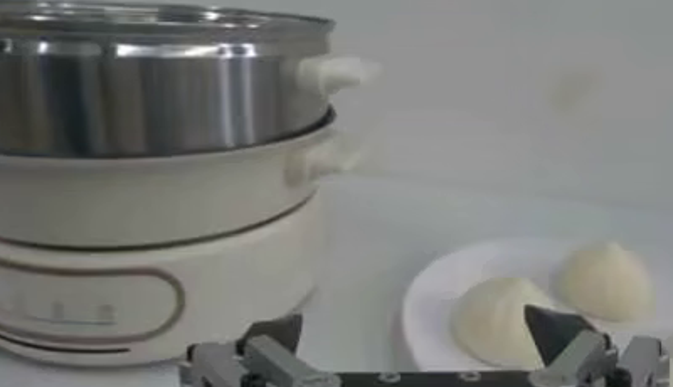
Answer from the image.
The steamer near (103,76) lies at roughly 12 in from the camera.
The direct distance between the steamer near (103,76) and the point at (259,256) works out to 6 in.
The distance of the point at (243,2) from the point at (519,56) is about 15 in.
